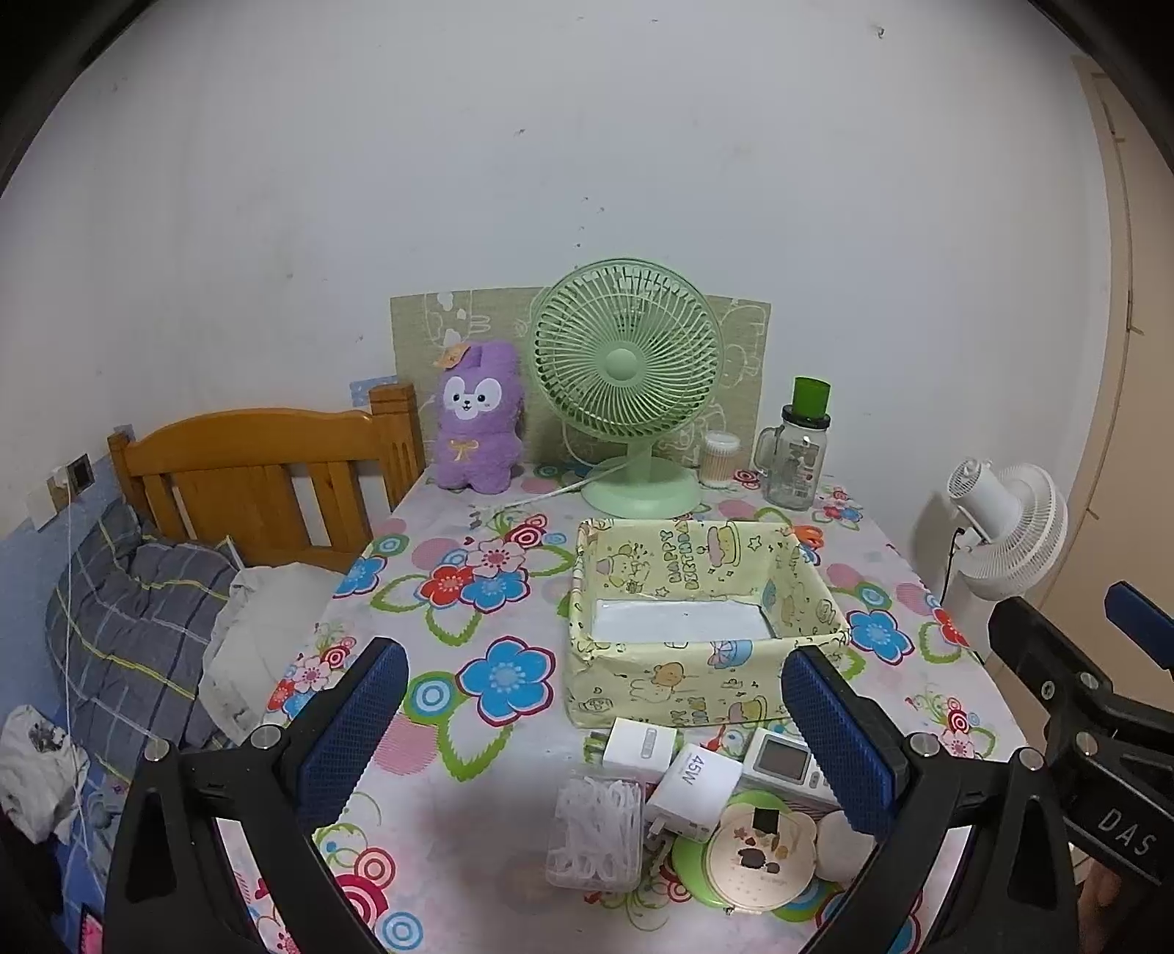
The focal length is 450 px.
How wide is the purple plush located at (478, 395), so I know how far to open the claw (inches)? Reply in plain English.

The width of the purple plush located at (478, 395) is 4.6 inches.

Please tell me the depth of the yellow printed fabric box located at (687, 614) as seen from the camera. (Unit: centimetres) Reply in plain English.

In this image, the depth of the yellow printed fabric box located at (687, 614) is roughly 41.8 centimetres.

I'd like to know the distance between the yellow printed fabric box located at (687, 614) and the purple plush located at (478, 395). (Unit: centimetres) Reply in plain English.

The segment joining the yellow printed fabric box located at (687, 614) and the purple plush located at (478, 395) has a length of 41.1 centimetres.

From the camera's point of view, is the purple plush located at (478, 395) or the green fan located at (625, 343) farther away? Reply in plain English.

For the green fan located at (625, 343) versus the purple plush located at (478, 395), the deeper object is the purple plush.

